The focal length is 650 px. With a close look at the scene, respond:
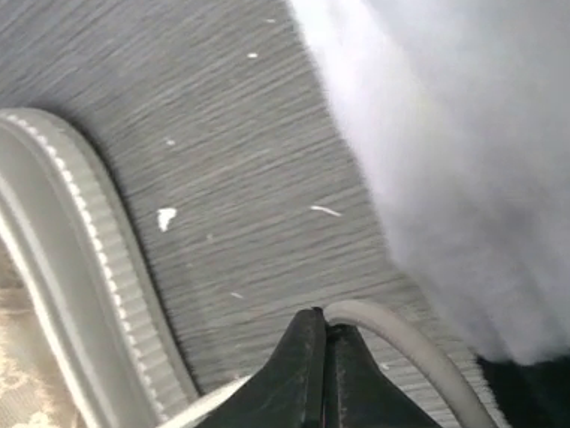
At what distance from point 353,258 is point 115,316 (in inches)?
3.48

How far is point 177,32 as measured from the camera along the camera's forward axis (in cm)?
20.9

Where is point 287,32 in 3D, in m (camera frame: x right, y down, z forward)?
(0.001, -0.051, 0.187)

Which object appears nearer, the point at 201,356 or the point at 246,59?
the point at 246,59

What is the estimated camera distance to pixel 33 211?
21.3 centimetres

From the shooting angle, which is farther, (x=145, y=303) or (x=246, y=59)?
(x=145, y=303)

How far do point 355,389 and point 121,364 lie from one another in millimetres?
145

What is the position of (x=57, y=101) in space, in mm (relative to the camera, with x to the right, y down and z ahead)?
(-82, -41, 246)

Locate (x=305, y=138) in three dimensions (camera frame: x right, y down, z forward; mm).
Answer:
(7, -22, 192)

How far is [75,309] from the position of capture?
215 mm

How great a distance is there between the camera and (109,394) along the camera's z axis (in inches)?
8.51

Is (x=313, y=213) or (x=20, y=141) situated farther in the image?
(x=20, y=141)

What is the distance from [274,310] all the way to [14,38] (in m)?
0.14

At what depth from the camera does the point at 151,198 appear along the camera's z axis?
0.760 feet

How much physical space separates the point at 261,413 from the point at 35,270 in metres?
0.14

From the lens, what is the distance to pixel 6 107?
262mm

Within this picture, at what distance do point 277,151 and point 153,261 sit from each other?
7.1cm

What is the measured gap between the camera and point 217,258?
0.22m

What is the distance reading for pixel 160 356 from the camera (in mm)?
233

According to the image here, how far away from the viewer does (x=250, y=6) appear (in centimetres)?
19.2

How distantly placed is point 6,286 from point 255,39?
106mm
